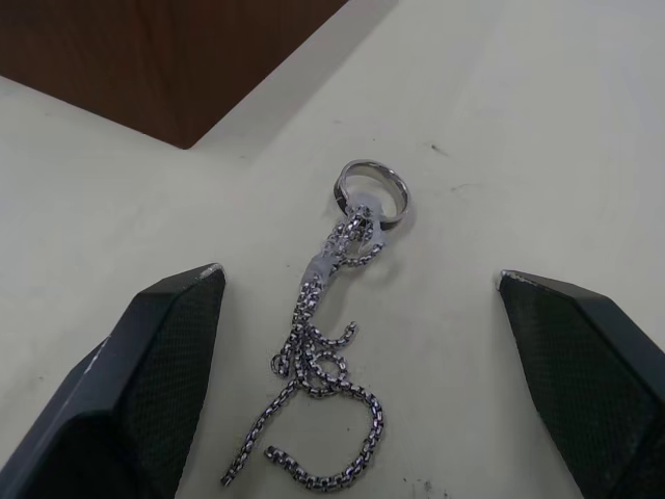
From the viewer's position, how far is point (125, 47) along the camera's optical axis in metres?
0.106

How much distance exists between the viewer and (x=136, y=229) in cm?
11.3

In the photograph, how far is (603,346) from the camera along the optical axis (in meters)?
0.065

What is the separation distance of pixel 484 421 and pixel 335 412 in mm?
33

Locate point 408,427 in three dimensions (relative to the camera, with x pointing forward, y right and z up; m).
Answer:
(0.087, 0.017, -0.039)

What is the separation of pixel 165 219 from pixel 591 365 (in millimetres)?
107

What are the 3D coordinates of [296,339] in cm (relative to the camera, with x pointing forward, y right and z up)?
(9.2, -0.8, -2.1)

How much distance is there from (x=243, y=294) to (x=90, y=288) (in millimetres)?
39

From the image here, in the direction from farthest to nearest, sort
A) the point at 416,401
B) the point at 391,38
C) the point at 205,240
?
the point at 391,38 > the point at 205,240 > the point at 416,401

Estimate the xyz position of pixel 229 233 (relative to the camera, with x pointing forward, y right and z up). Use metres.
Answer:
(0.114, -0.029, 0.004)

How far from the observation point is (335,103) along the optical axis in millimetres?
152

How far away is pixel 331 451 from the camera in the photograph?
0.084 metres

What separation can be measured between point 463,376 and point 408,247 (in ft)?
0.119

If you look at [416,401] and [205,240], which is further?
[205,240]

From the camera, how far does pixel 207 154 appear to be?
0.434 feet

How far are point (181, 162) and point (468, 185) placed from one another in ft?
0.299

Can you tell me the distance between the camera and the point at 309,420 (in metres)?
0.087

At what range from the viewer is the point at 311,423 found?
3.42 inches

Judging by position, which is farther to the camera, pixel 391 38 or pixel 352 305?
pixel 391 38

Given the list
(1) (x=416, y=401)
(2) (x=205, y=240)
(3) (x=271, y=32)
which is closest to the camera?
(1) (x=416, y=401)

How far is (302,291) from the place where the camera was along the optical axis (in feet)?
0.316

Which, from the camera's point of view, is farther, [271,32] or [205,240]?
[271,32]
